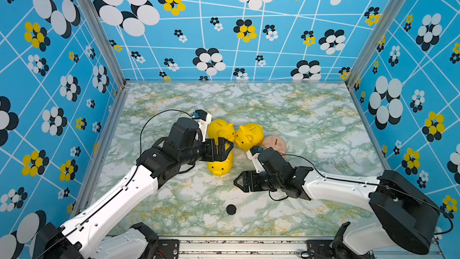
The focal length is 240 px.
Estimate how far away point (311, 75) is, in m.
1.24
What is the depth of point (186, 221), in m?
0.81
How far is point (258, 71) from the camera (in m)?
1.21
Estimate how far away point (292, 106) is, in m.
1.13
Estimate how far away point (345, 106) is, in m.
1.13
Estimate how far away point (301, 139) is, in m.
1.02
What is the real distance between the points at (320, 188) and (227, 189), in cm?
39.3
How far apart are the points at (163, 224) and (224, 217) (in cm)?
21.2
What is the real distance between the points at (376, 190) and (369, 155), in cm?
57.7
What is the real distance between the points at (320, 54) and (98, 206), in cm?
106.5
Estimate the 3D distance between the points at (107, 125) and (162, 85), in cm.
31.5
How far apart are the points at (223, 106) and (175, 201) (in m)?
0.47
